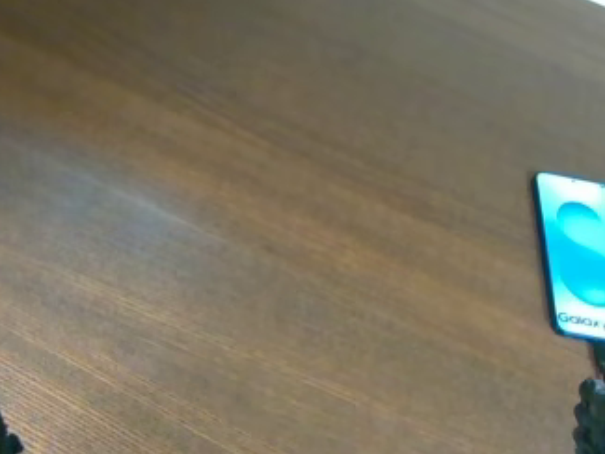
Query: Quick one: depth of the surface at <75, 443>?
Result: It's roughly 37.0 centimeters from the lens.
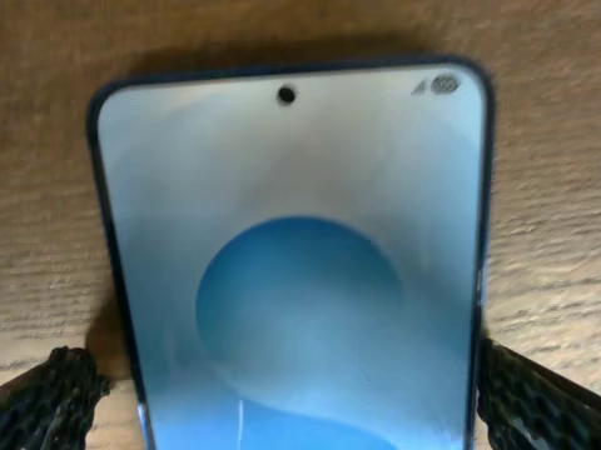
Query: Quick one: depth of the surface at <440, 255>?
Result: It's roughly 8.3 centimeters from the lens.
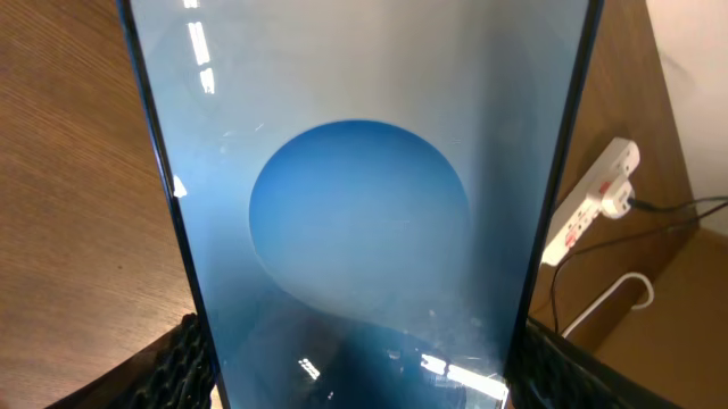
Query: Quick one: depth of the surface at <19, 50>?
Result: It's roughly 22.5 centimeters from the lens.
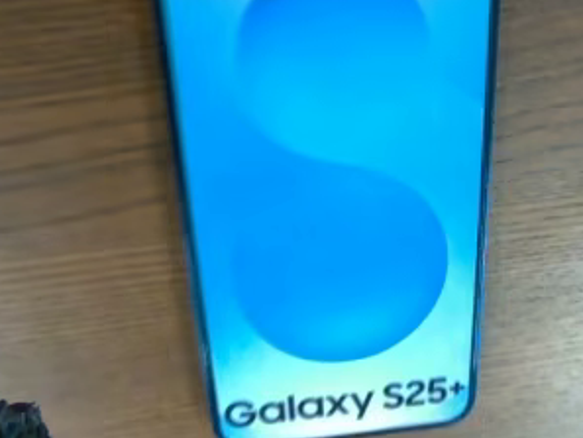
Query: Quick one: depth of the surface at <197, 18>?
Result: It's roughly 14.0 centimeters from the lens.
